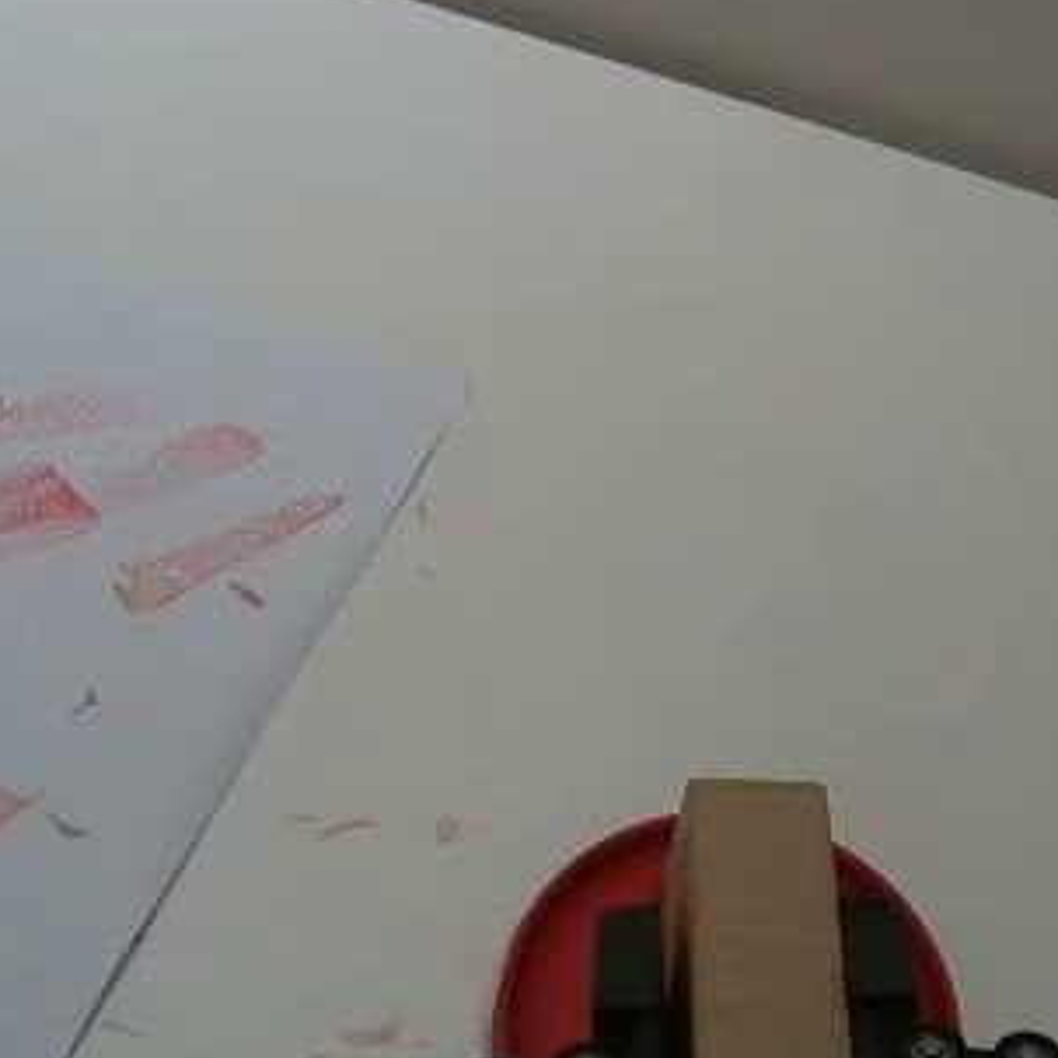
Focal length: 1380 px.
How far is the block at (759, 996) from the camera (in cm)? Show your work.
True size: about 1.9 cm
Edge pixels: (672, 996), (843, 996)
Size in pixels = 843 - 672 = 171 px
Depth = focal length * true size / size in pixels = 1380 * 1.9 / 171 = 15.3 cm
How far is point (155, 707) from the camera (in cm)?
22.4
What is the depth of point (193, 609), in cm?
23.6
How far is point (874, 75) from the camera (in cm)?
34.6
